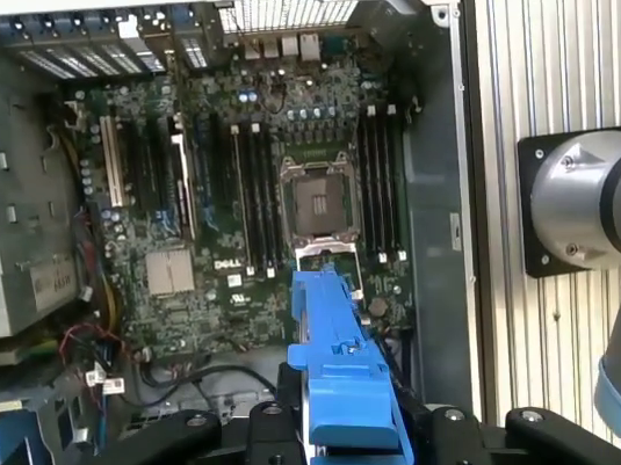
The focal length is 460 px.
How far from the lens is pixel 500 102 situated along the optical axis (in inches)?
20.56

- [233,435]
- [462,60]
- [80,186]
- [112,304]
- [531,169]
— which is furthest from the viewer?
[531,169]

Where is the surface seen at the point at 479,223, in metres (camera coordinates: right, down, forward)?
(0.125, -0.007, 0.344)

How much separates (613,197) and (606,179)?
22 mm

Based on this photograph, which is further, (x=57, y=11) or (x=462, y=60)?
(x=462, y=60)

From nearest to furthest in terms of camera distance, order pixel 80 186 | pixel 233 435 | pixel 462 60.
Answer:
pixel 233 435, pixel 462 60, pixel 80 186

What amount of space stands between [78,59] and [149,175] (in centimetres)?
12.2

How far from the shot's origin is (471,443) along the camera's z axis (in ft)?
0.328

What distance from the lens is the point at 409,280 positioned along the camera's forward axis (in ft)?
1.624

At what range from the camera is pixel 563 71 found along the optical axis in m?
0.529

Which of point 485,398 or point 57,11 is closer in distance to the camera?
point 57,11

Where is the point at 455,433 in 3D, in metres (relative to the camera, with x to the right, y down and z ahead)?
(0.033, 0.046, 0.104)

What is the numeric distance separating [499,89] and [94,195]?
0.448 metres

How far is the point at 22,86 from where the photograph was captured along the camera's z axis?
0.362 m

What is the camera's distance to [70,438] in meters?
0.377

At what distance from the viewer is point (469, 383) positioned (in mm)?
359

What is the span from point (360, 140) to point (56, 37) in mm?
283

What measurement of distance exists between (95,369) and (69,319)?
0.175ft

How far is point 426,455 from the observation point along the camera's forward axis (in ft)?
0.360

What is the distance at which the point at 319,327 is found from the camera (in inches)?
6.70

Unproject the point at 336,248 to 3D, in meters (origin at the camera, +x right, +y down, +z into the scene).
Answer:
(0.026, 0.017, 0.477)

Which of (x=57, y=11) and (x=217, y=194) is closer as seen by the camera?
(x=57, y=11)

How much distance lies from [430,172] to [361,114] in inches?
3.99
